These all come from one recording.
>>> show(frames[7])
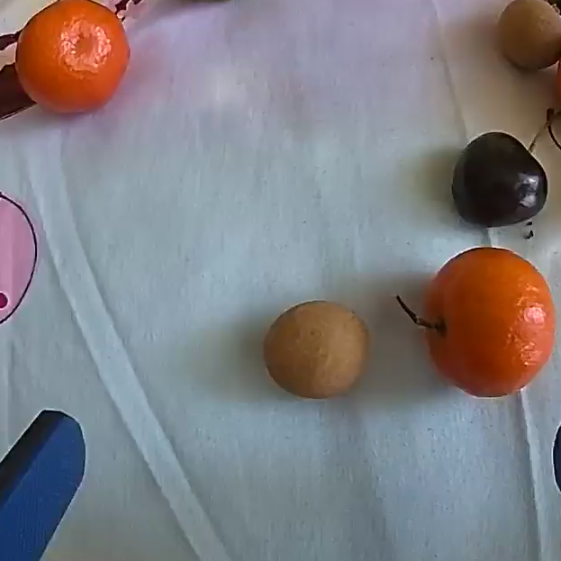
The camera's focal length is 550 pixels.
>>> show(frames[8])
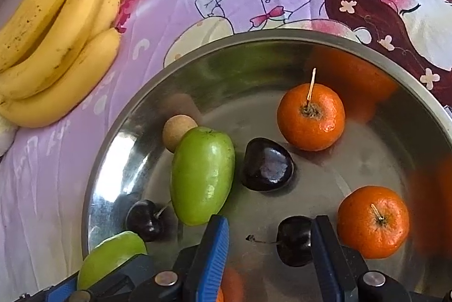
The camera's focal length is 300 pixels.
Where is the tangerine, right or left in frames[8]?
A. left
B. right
B
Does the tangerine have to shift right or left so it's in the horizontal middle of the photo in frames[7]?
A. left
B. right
B
